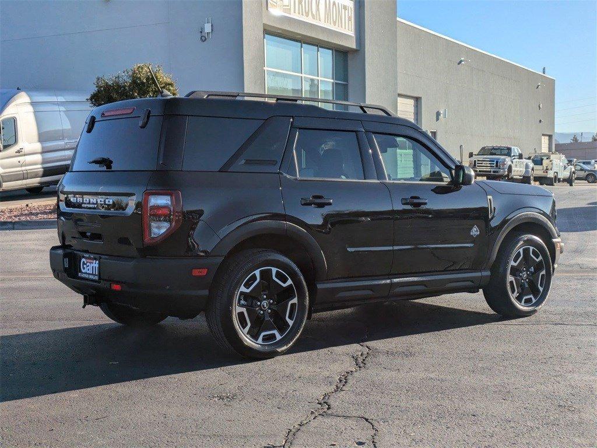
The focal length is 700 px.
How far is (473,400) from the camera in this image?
442 centimetres

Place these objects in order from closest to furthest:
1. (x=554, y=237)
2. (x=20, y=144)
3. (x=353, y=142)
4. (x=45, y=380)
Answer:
1. (x=45, y=380)
2. (x=353, y=142)
3. (x=554, y=237)
4. (x=20, y=144)

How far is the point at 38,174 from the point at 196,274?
17044 millimetres

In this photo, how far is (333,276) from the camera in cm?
573

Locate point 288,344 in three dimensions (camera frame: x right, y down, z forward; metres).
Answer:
(-0.08, 0.94, 5.48)

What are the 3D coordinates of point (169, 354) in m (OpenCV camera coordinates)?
(-1.02, 1.04, 5.56)

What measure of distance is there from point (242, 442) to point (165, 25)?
21.0m

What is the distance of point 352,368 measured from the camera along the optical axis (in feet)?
16.9

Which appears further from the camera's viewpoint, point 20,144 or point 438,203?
point 20,144

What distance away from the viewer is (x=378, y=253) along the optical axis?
593cm

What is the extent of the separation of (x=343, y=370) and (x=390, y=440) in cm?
138

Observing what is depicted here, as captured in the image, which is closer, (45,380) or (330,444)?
(330,444)

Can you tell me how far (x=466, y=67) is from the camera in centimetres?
4262

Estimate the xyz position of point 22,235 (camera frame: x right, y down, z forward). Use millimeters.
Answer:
(-5741, 236, 14602)

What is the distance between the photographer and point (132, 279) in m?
4.99

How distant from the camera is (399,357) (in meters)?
5.46

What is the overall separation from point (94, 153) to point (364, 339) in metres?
2.75

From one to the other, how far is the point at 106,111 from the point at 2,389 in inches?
91.8

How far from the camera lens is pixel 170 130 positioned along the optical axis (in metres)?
5.18

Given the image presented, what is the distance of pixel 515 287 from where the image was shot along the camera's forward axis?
6.86 metres

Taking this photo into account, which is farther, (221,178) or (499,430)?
(221,178)

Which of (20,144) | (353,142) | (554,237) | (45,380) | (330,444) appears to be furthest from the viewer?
(20,144)

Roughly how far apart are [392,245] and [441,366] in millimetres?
1219
